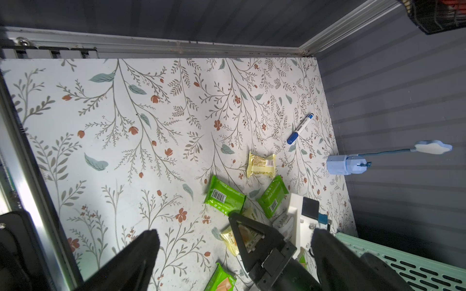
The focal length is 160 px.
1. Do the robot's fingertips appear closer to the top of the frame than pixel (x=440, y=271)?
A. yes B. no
A.
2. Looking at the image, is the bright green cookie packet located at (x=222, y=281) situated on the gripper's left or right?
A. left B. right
A.
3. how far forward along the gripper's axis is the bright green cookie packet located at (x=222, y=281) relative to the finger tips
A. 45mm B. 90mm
B.
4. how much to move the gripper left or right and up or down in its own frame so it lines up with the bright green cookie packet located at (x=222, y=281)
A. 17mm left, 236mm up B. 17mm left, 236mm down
B.
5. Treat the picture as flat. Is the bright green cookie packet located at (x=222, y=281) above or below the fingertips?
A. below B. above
A.
